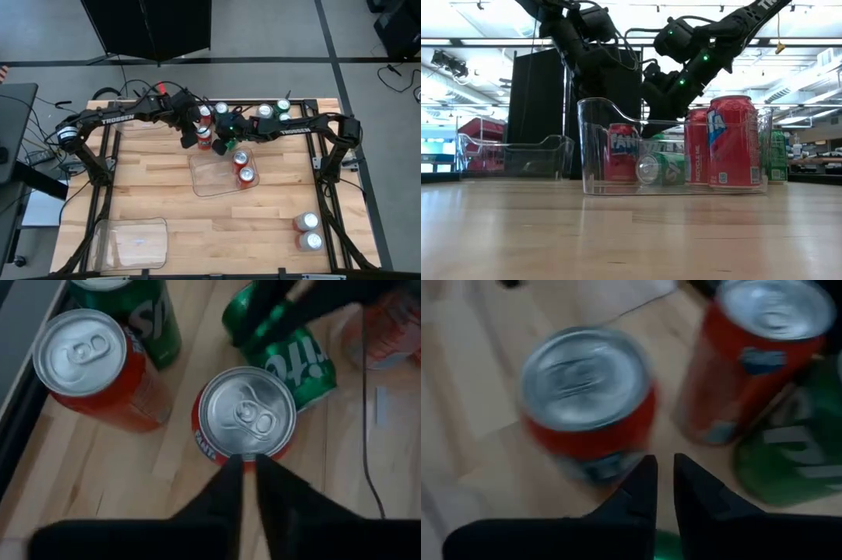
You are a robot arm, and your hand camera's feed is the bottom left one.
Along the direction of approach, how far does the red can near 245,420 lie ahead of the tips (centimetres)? 3.4
